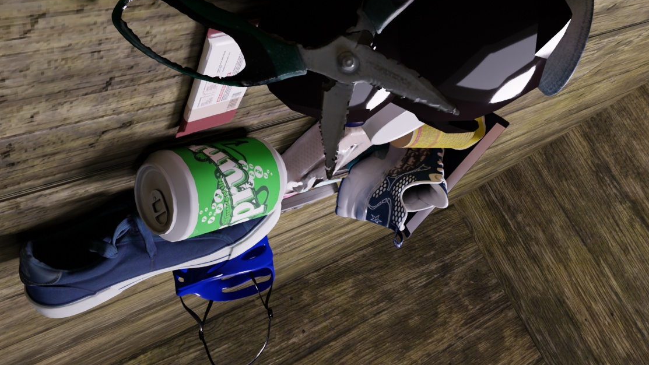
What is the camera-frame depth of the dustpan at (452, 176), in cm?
95.1
